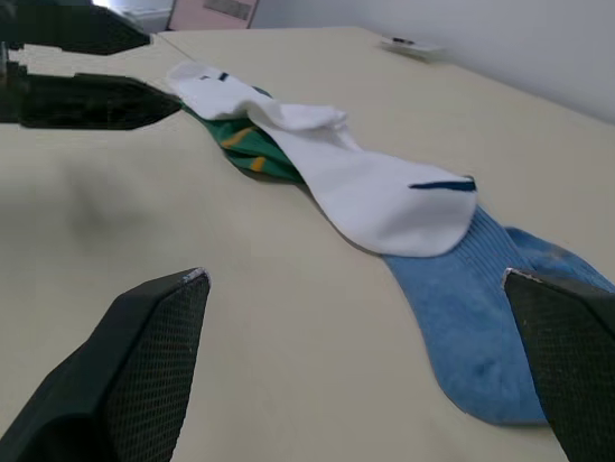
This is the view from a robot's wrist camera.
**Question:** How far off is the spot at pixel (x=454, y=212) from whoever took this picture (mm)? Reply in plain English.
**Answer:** About 267 millimeters from the camera.

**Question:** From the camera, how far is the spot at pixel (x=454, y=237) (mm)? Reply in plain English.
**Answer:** It's roughly 266 millimeters from the lens.

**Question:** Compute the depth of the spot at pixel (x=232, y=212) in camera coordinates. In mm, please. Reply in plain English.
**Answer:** It's 289 millimeters away.

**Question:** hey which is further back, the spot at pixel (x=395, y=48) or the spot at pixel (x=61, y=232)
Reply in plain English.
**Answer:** Looks like the spot at pixel (x=395, y=48).

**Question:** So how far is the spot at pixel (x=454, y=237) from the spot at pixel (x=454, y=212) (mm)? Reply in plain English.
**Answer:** ~15 millimeters

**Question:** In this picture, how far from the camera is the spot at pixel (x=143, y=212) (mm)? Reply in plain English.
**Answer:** 276 millimeters or so.

